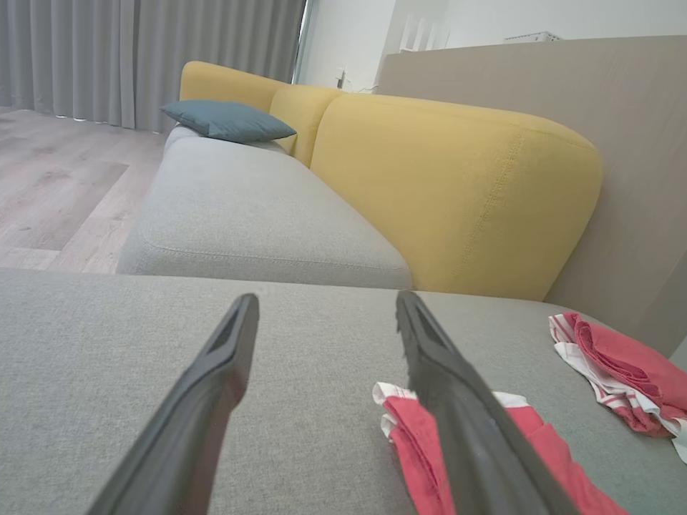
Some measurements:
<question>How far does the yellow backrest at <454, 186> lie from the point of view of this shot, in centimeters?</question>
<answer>73.9 centimeters</answer>
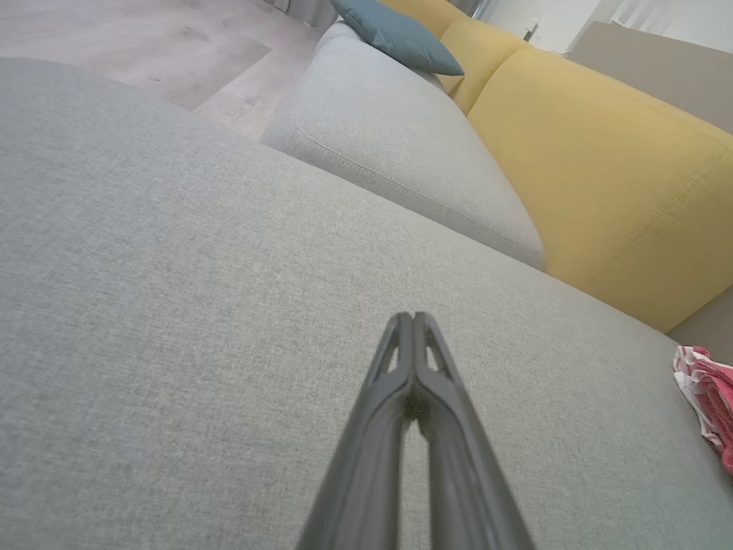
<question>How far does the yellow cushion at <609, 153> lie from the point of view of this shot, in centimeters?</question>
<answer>71.9 centimeters</answer>
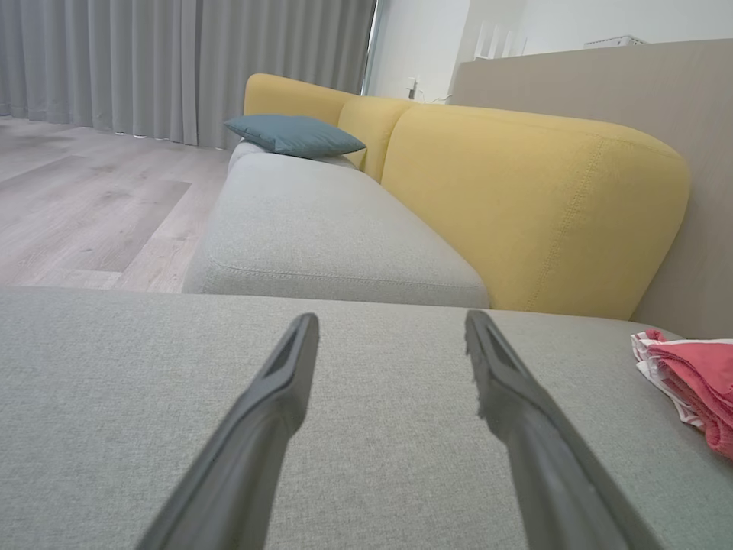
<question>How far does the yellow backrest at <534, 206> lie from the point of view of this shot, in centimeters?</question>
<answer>70.7 centimeters</answer>
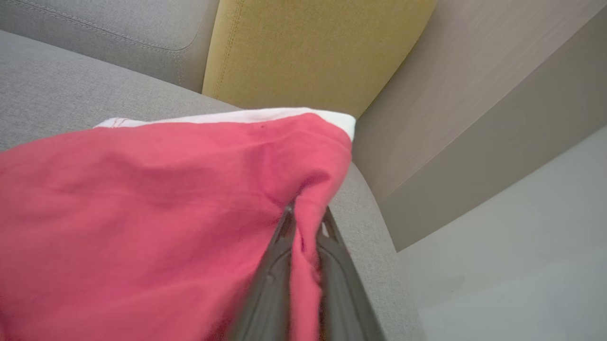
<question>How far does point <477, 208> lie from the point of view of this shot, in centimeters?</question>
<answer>51.9 centimeters</answer>
